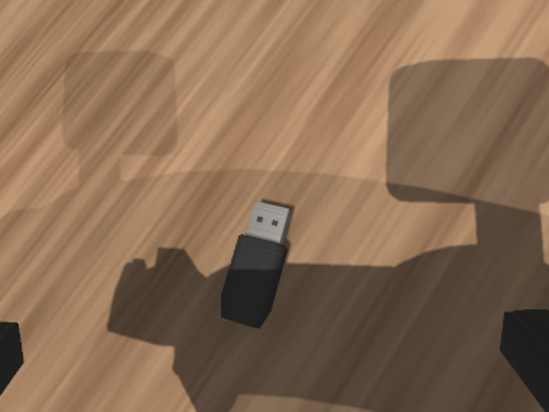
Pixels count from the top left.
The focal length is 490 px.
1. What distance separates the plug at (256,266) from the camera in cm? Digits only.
15.5
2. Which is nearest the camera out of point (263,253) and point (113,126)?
point (263,253)
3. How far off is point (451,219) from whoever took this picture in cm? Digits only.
15.5
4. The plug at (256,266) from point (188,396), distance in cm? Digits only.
4.6
